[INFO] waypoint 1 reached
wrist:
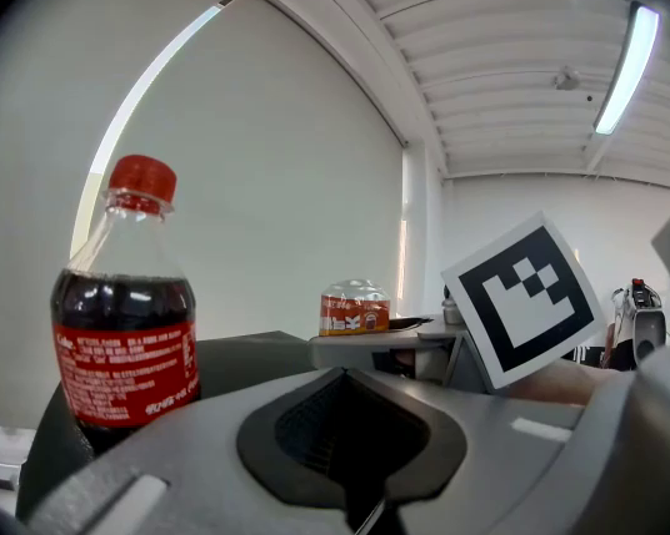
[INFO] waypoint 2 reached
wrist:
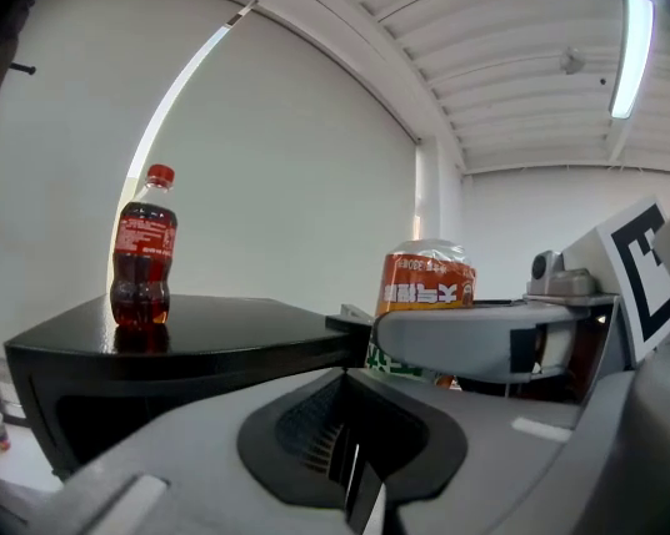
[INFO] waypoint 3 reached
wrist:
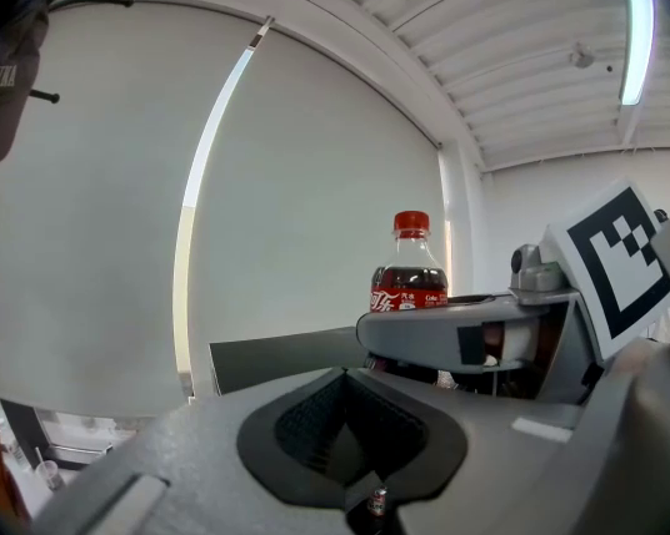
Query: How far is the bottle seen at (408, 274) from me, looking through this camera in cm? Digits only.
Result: 13.2
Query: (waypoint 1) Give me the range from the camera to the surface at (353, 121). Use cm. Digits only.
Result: 101.3
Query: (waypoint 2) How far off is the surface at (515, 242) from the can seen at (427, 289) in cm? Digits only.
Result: 265.1
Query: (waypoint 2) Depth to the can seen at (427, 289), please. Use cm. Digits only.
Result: 9.6
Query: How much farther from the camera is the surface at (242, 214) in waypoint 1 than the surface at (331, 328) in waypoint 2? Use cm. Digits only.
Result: 30.9
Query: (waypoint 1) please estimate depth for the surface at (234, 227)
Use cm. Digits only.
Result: 53.9
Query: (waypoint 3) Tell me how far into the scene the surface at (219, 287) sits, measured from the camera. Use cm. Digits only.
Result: 52.3
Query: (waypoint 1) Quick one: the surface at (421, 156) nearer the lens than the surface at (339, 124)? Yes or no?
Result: no
